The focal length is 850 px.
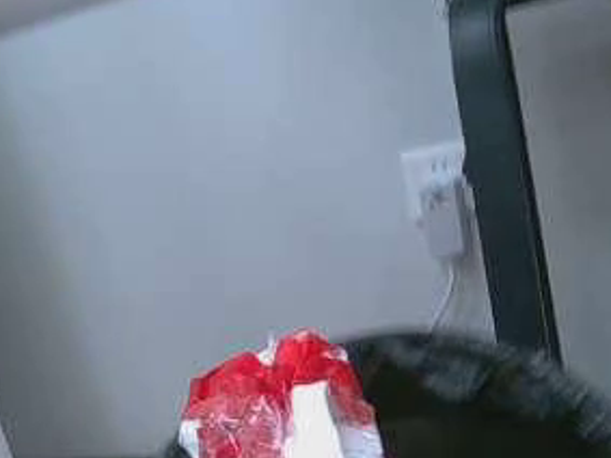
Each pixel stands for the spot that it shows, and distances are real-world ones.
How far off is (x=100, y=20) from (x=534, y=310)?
663 mm

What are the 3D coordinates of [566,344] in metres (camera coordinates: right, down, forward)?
(0.304, 0.137, 1.003)

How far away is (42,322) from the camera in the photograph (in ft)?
4.042

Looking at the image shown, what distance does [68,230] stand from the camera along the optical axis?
1171mm

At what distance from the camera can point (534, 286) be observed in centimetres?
69.6

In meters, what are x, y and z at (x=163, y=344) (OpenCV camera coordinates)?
(-0.202, 0.164, 1.178)

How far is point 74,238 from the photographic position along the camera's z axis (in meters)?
1.172

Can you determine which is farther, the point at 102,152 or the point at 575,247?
the point at 102,152

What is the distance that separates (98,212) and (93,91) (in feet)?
0.537

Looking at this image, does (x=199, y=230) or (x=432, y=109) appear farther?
(x=199, y=230)

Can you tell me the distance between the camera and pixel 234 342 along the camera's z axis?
1.135m

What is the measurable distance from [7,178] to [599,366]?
81.6 cm

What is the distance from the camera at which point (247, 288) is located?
3.653ft

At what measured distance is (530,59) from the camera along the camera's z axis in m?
0.933

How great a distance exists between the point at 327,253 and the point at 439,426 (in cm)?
72.3

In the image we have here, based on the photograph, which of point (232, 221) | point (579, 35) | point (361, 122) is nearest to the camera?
point (579, 35)

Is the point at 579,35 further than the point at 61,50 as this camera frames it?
No

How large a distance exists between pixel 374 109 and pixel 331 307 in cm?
25.9

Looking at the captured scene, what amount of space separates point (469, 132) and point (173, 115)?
483 millimetres

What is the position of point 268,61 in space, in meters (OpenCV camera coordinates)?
(-0.045, -0.196, 1.019)

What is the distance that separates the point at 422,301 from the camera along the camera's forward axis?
104.6 cm

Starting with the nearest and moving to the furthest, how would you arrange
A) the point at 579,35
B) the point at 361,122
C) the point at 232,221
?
the point at 579,35
the point at 361,122
the point at 232,221

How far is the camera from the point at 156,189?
3.648 ft
